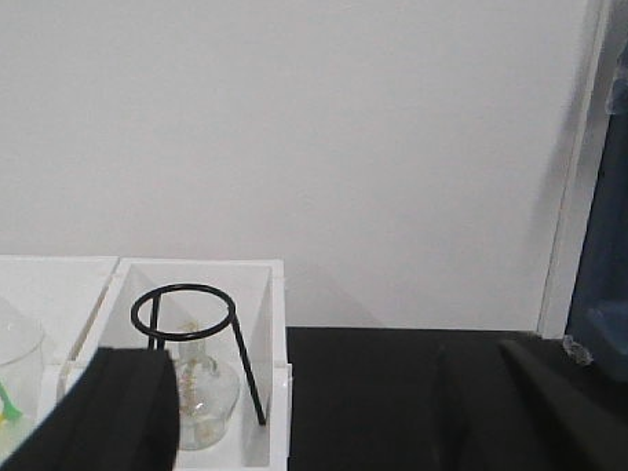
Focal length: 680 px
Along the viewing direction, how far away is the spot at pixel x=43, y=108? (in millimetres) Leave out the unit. 649
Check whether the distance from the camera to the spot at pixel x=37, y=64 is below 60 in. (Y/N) Y
